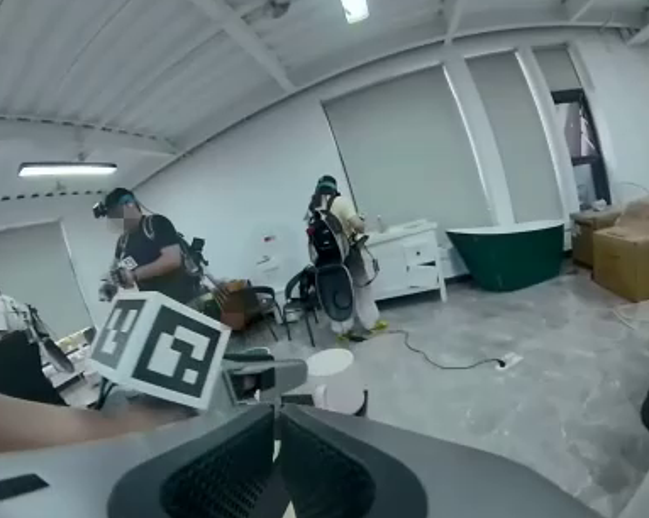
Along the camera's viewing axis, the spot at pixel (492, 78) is 8.3 ft out.
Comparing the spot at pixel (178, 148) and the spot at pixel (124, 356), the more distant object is the spot at pixel (178, 148).
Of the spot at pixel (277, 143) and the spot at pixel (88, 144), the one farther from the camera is the spot at pixel (277, 143).
